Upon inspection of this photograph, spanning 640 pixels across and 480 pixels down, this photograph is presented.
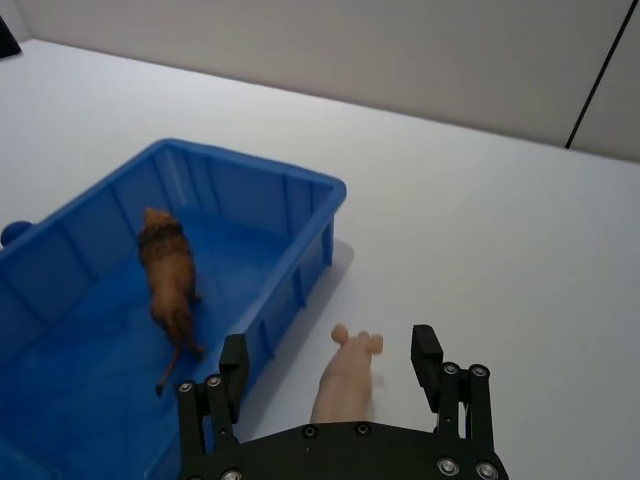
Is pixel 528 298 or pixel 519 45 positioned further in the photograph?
pixel 519 45

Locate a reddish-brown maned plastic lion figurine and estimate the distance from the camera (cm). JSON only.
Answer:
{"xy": [170, 270], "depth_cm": 26.0}

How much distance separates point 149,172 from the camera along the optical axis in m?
0.335

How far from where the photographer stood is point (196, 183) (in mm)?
356

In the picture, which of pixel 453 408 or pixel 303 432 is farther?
pixel 453 408

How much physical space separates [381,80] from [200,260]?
0.336 metres

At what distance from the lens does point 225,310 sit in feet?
0.977

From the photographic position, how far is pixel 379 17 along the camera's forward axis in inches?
18.11

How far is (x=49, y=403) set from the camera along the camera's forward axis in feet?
0.817

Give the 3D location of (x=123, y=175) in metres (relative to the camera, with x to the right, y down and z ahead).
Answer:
(-0.154, -0.052, 0.310)

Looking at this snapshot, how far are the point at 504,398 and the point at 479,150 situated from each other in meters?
0.295

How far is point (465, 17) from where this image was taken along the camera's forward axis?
41.9 centimetres

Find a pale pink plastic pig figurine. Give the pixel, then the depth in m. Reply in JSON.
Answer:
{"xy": [345, 380], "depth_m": 0.207}

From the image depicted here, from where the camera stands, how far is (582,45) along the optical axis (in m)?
0.386

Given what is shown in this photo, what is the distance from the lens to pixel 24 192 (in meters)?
0.417

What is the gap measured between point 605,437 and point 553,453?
0.113 feet

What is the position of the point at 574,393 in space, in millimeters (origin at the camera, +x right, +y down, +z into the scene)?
(163, 97, 247)

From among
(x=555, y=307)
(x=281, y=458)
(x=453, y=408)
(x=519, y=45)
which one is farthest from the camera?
(x=519, y=45)

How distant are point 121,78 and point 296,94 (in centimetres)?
28.9
